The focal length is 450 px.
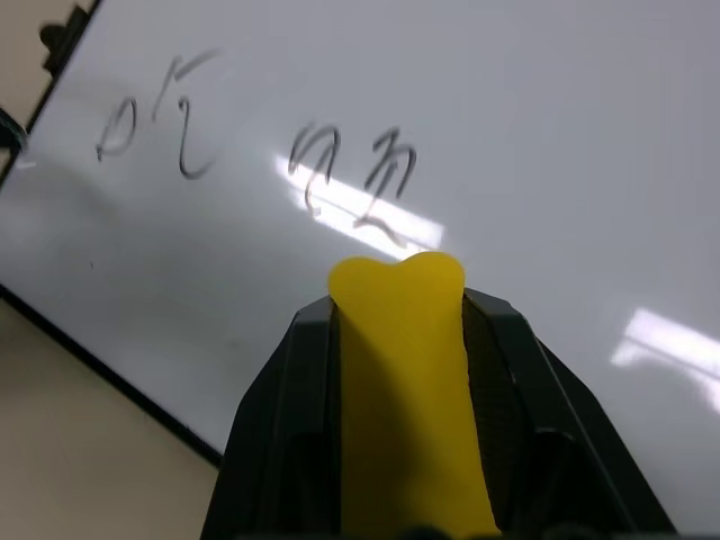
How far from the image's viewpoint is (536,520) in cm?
6.6

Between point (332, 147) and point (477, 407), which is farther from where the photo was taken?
point (332, 147)

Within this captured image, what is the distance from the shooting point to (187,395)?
0.150m

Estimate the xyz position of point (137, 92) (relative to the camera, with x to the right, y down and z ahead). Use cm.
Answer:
(-8.9, -7.3, 18.2)

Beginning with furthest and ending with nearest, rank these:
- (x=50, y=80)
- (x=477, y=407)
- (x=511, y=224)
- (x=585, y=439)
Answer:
(x=50, y=80) > (x=511, y=224) > (x=477, y=407) > (x=585, y=439)

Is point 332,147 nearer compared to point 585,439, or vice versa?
point 585,439

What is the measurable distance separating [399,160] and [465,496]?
10.0 centimetres

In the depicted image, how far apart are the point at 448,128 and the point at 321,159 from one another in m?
0.044

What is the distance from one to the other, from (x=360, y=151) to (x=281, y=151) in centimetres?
2.9

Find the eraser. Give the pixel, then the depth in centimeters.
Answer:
[405,372], 9.1 centimeters

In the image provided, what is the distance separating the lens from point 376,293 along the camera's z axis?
0.095 meters

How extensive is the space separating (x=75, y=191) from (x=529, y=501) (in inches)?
7.63

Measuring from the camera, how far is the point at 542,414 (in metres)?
0.063

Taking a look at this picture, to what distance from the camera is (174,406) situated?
15.0 centimetres

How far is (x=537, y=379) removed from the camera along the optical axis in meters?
0.068

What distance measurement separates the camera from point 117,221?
0.172 m

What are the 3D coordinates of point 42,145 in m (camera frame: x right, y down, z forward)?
(-0.136, -0.054, 0.191)

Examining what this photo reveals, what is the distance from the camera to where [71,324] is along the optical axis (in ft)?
0.554
